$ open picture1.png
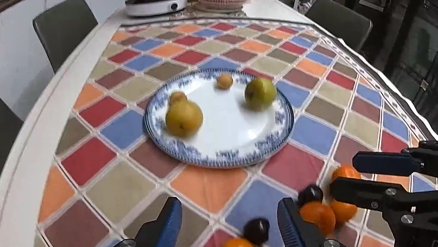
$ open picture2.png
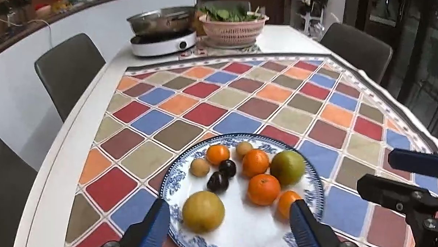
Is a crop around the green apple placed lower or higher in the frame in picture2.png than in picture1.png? lower
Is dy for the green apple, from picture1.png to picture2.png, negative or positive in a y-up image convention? negative
